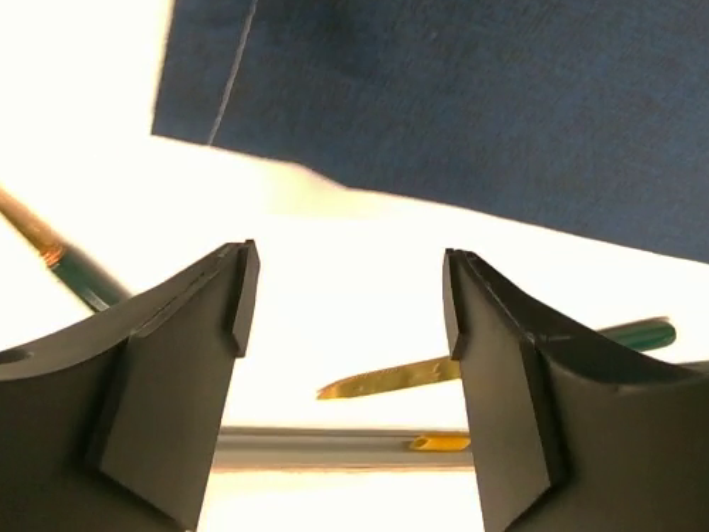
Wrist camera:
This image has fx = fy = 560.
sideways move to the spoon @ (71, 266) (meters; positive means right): -0.105
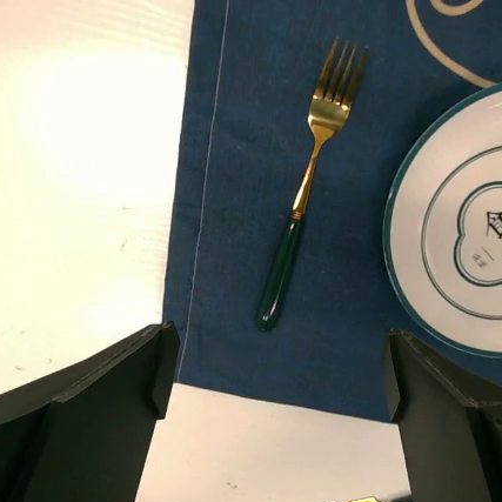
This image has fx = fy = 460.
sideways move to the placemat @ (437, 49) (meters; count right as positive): 0.090
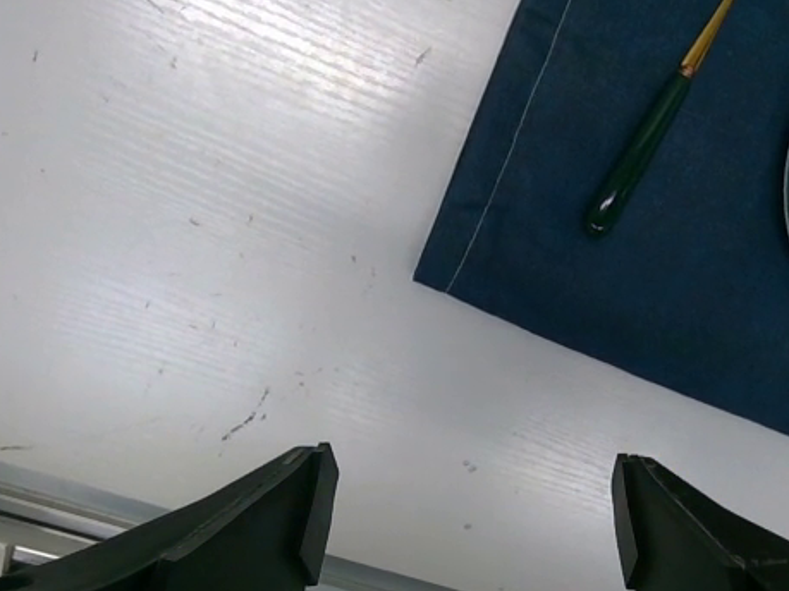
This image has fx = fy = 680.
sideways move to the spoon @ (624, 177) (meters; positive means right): 0.066
